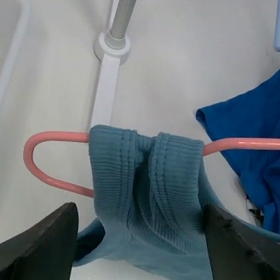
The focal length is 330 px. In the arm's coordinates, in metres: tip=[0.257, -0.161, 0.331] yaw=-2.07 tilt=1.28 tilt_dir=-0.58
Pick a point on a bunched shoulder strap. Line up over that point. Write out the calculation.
Bunched shoulder strap: at (147, 195)
Going straight down, the gripper lands at: (137, 220)
Error right in the picture ≈ 0.000 m
Error up in the picture ≈ 0.008 m
Picture right, in the arm's axes = (cos(yaw), sin(yaw)) = (cos(-2.07), sin(-2.07)) = (-0.479, -0.878)
Picture up, in the arm's axes = (-sin(yaw), cos(yaw)) = (0.878, -0.479)
Move = error right × picture right + error up × picture up = 0.000 × (-0.479, -0.878) + 0.008 × (0.878, -0.479) = (0.007, -0.004) m
Goal = tip + move = (0.257, -0.161) + (0.007, -0.004) = (0.264, -0.165) m
Distance to move = √(0.007² + (-0.004)²) = 0.008 m
Lined up before moving (within 0.02 m)? 0.008 < 0.02, so yes
